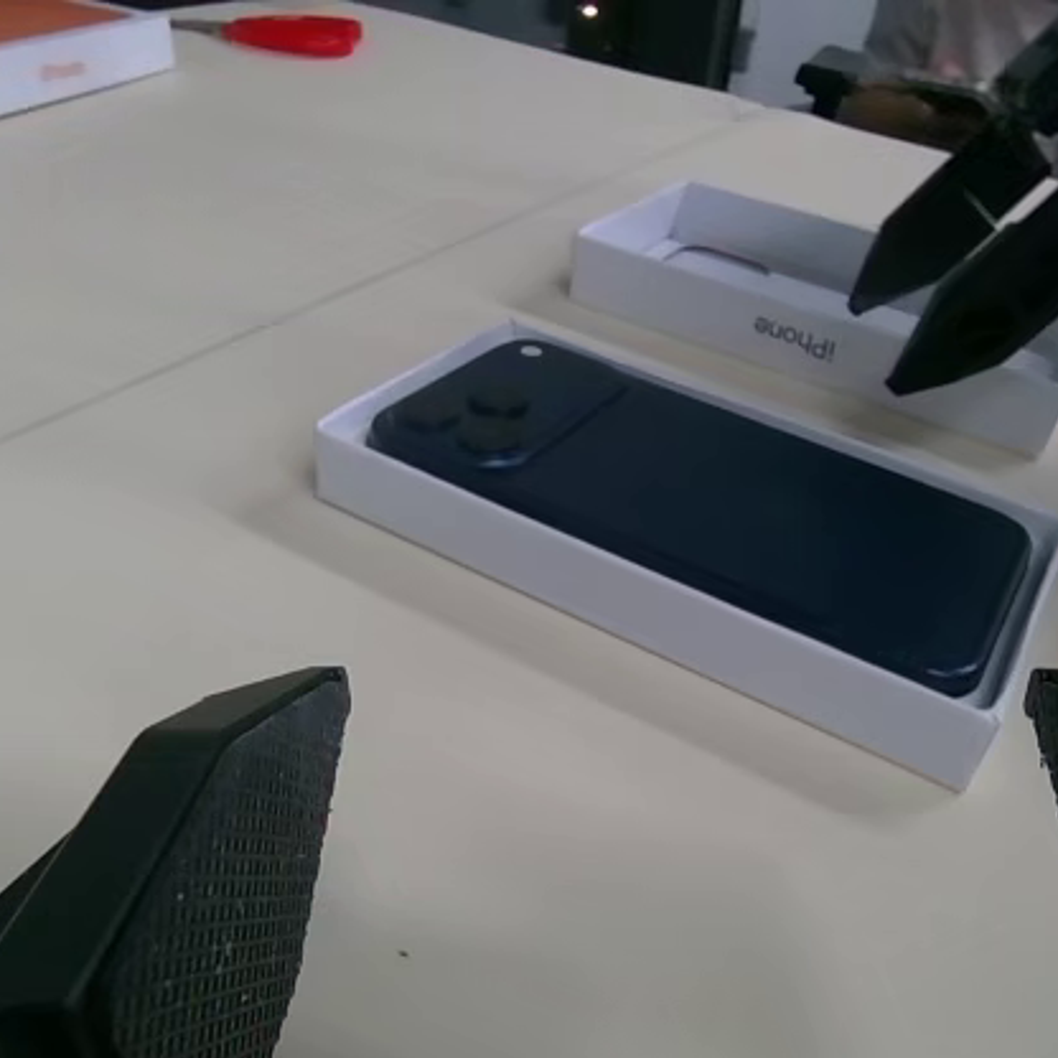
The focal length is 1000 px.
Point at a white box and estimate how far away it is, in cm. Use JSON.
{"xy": [939, 736], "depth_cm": 19.6}
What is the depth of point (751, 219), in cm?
40.6
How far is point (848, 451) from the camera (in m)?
0.268
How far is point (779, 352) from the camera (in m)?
0.343
